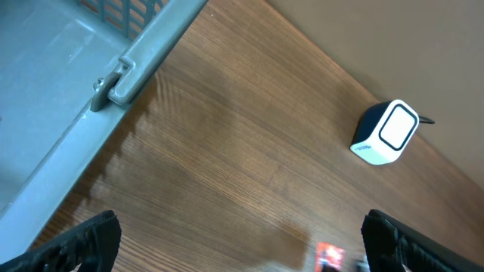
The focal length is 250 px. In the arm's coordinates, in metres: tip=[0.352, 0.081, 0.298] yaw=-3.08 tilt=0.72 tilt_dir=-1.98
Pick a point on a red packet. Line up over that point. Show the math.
Red packet: pixel (330, 254)
Where the gripper would land: (166, 190)
Error right in the image ~ 0.295 m
Error up in the image ~ -0.116 m
Image right, in the arm's axes = (cos(yaw), sin(yaw)) = (cos(-3.08), sin(-3.08)) = (-0.998, -0.062)
Image up, in the arm's axes = (-sin(yaw), cos(yaw)) = (0.062, -0.998)
Move = error right * image right + error up * image up = 0.295 * (-0.998, -0.062) + (-0.116) * (0.062, -0.998) = (-0.302, 0.097) m
Goal = tip + move = (0.352, 0.081) + (-0.302, 0.097) = (0.050, 0.178) m
Length of the move = sqrt((-0.302)**2 + 0.097**2) = 0.317 m
Lined up to begin with (within 0.02 m)? 0.317 >= 0.02, so no
